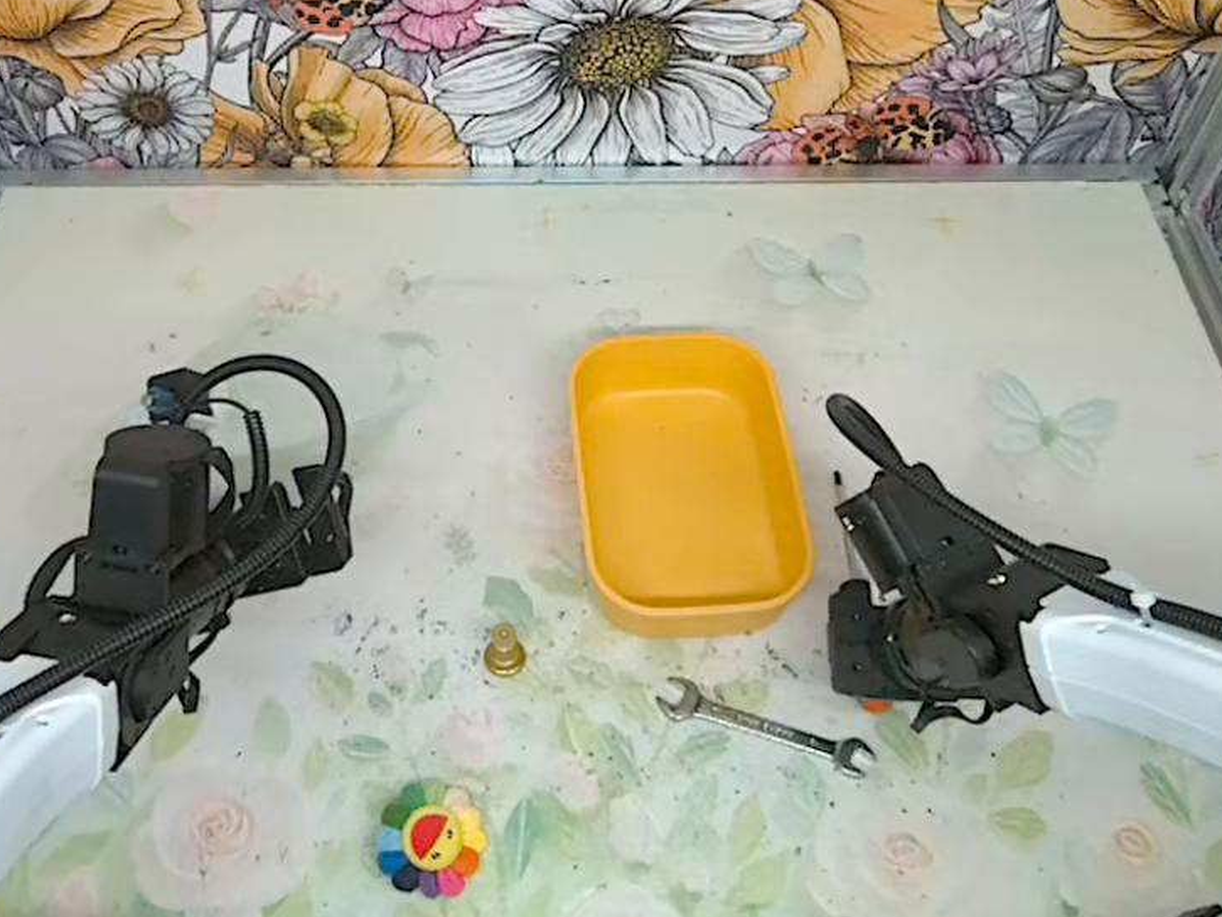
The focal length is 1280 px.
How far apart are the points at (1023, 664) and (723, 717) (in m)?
0.300
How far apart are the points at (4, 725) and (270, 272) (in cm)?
64.2
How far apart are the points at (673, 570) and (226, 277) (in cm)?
48.6
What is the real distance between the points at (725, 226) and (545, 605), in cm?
42.6
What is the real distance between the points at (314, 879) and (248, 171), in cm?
69.3
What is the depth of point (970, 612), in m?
0.668
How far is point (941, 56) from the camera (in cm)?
118.5
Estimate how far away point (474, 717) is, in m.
0.900
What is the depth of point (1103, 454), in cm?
104.2
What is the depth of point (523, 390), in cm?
108.4
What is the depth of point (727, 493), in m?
1.016
